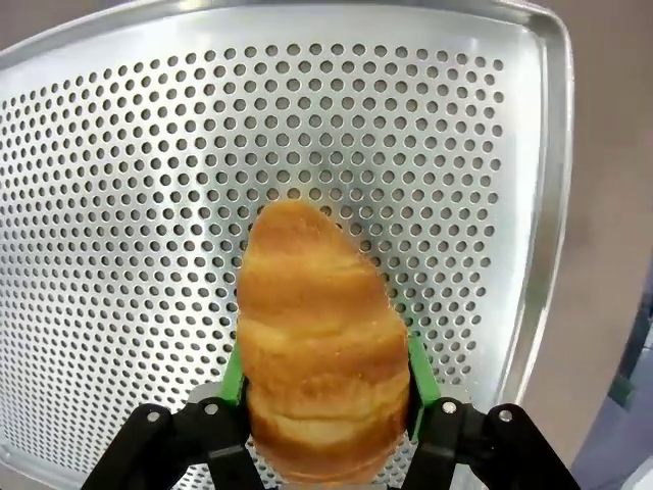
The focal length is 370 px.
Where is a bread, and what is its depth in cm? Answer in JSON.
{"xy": [322, 341], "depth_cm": 10.1}
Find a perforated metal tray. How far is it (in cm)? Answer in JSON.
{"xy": [157, 119], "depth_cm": 13.1}
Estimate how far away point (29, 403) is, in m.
0.181
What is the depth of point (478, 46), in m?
0.122
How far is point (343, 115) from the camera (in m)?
0.132
